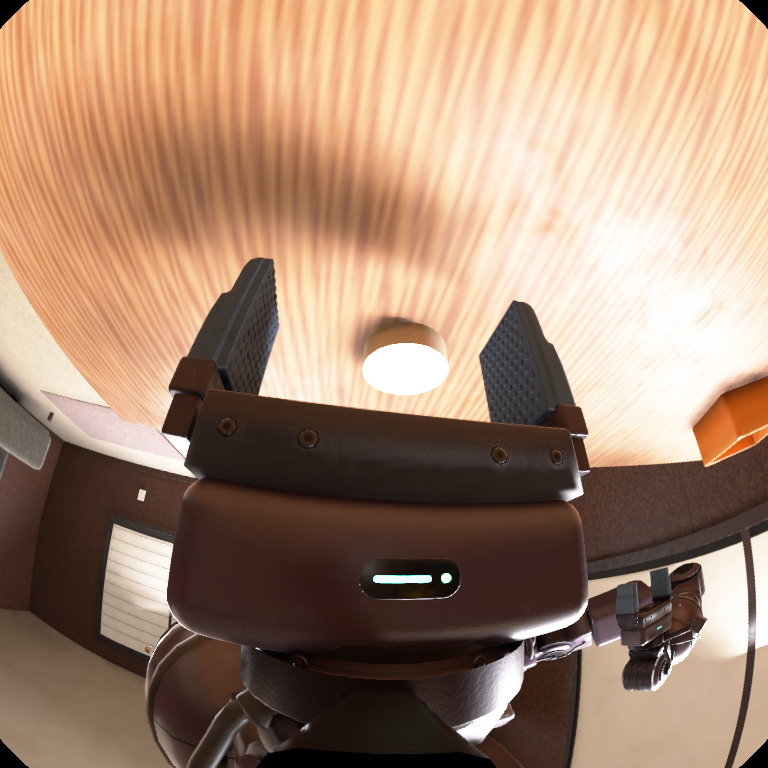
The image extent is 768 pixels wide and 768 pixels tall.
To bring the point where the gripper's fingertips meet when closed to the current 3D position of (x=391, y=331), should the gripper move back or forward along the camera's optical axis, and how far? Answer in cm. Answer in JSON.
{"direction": "forward", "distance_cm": 6.3}

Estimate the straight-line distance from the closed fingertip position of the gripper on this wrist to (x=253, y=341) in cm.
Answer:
5.7

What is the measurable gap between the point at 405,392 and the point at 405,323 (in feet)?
0.182

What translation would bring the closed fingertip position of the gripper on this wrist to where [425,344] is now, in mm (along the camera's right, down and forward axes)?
(22, 7, 57)

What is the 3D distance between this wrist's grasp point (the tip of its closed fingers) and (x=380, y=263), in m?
0.044

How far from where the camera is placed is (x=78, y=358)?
222 millimetres

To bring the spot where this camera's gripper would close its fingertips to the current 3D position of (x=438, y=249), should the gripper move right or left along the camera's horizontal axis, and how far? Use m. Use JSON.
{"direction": "right", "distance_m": 0.025}

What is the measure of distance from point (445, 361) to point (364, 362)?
5.1 cm

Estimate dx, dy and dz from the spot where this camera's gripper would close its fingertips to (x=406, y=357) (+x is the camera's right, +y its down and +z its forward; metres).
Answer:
(0.011, 0.014, 0.066)

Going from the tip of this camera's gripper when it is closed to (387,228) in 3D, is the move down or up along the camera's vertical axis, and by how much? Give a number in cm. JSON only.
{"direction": "up", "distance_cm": 4.5}

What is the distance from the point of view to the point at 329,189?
122 millimetres

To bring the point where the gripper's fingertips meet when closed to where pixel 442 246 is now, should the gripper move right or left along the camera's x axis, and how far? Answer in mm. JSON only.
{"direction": "right", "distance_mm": 27}

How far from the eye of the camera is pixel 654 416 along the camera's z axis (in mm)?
298

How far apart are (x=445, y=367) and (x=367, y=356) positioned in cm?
5.1

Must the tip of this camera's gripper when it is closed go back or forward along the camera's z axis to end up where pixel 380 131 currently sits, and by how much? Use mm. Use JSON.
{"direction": "back", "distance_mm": 28}

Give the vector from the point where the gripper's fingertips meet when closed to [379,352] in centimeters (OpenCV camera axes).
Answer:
(-0.5, 1.1, 6.2)

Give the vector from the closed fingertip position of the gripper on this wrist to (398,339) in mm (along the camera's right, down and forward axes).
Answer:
(6, 4, 57)

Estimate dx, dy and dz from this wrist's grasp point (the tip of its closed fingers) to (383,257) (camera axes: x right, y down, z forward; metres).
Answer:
(-0.003, -0.035, 0.026)

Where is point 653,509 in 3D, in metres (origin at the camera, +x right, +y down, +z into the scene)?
(1.199, 0.558, 0.961)

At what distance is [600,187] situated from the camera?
0.106 metres
